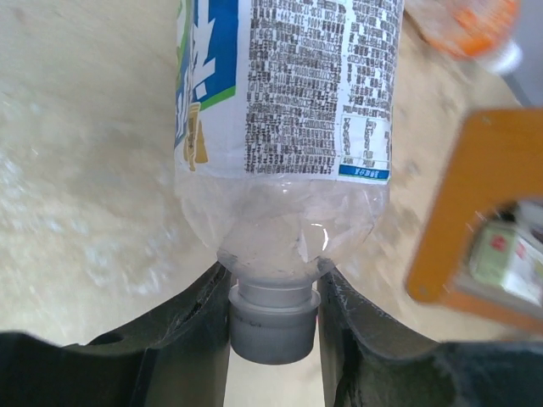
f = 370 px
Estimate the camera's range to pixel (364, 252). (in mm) ~301 mm
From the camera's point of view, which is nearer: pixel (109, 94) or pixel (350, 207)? pixel (350, 207)
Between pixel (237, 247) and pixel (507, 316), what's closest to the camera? pixel (237, 247)
